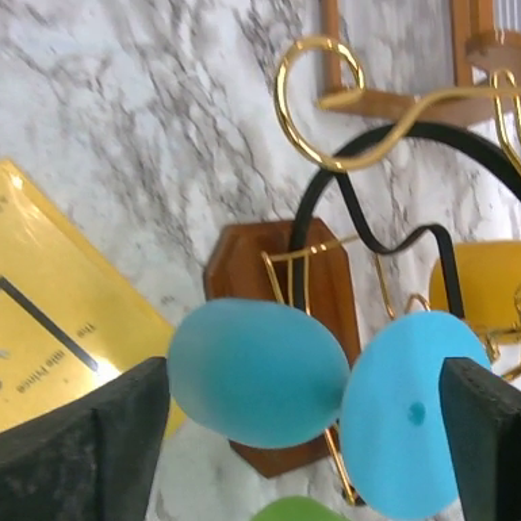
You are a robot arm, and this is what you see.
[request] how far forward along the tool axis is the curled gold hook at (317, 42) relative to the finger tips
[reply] 11.1 centimetres from the fingertips.
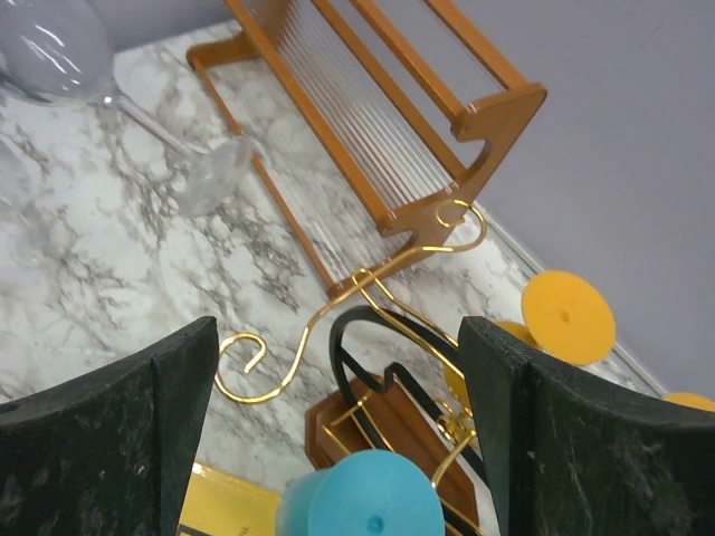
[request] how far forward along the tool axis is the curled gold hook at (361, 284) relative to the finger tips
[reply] 11.8 centimetres from the fingertips.
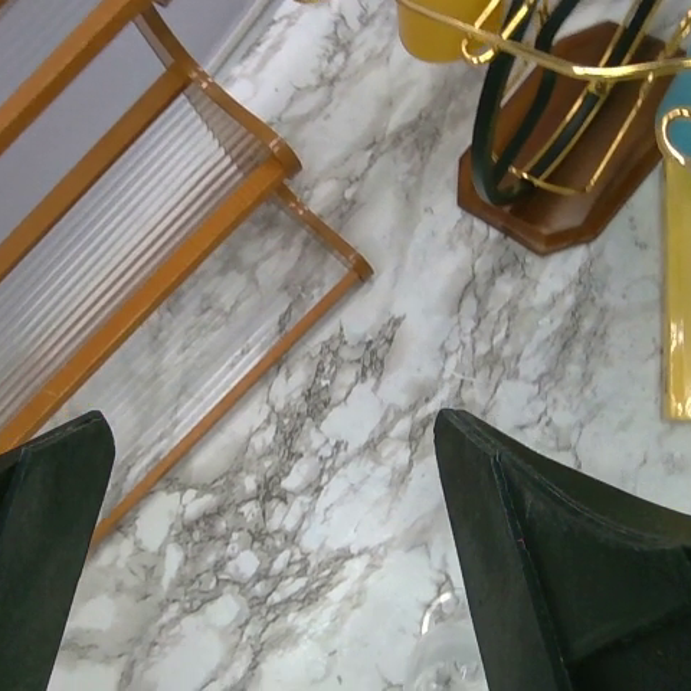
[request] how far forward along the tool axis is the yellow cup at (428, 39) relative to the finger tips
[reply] 36.3 centimetres from the fingertips.
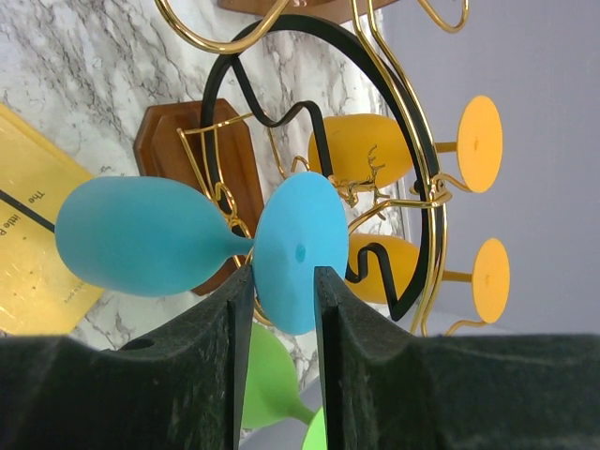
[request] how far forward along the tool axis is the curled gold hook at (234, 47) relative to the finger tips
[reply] 8.1 centimetres from the fingertips.
